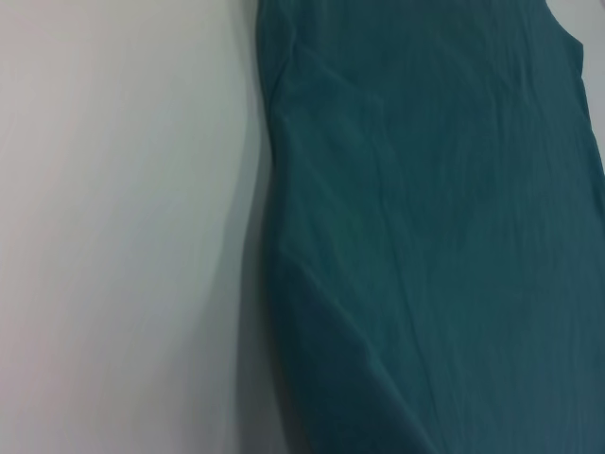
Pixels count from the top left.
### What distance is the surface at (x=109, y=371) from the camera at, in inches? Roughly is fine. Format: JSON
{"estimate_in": 7}

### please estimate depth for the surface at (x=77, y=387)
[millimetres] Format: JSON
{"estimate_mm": 158}

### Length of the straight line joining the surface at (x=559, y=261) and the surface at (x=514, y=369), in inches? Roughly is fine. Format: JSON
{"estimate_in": 6}

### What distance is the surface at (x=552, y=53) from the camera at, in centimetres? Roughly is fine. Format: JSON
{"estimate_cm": 67}

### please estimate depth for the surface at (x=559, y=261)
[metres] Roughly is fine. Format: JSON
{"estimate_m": 0.48}

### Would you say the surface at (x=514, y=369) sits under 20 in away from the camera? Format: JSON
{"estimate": true}

